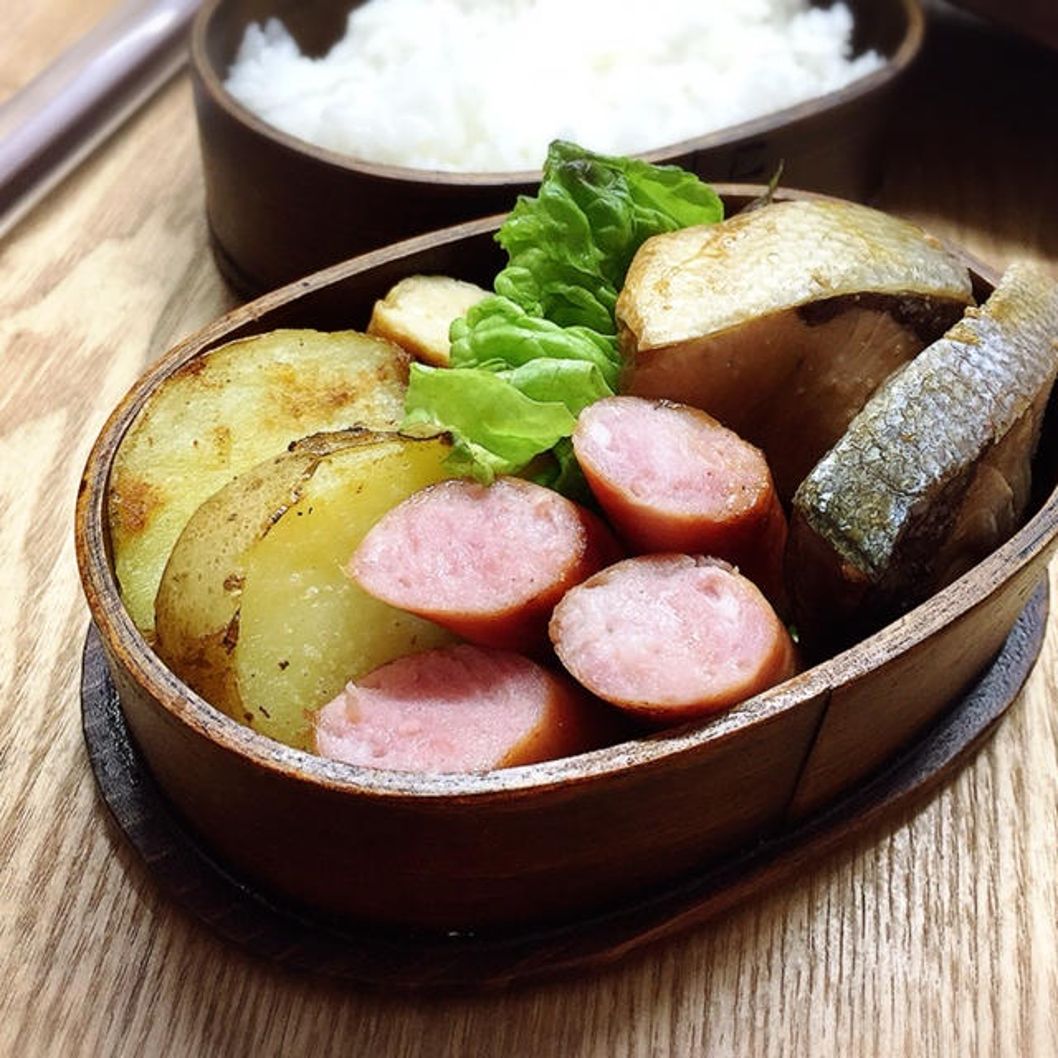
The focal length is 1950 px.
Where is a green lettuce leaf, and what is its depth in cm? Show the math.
Location: (551, 313)
Endpoints: (462, 471), (637, 161)
Apparent size = √((637 - 462)² + (471 - 161)²) = 356 px
True size ≈ 6.2 cm
Distance from the camera = focal length × true size / apparent size = 1950 × 6.2 / 356 = 34.0 cm
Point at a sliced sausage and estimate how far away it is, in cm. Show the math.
Location: (460, 713)
Endpoints: (314, 719), (609, 710)
Apparent size = √((609 - 314)² + (719 - 710)²) = 295 px
True size ≈ 4.3 cm
Distance from the camera = focal length × true size / apparent size = 1950 × 4.3 / 295 = 28.4 cm
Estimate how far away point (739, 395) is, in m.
0.33
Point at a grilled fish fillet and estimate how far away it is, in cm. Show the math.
Location: (786, 321)
Endpoints: (624, 351), (967, 281)
Apparent size = √((967 - 624)² + (351 - 281)²) = 350 px
True size ≈ 5.9 cm
Distance from the camera = focal length × true size / apparent size = 1950 × 5.9 / 350 = 32.9 cm
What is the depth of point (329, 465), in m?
0.30
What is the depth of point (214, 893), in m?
0.31
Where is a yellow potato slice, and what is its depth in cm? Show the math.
Location: (290, 582)
Endpoints: (217, 705), (382, 433)
Apparent size = √((382 - 217)² + (705 - 433)²) = 318 px
True size ≈ 4.8 cm
Distance from the camera = focal length × true size / apparent size = 1950 × 4.8 / 318 = 29.4 cm
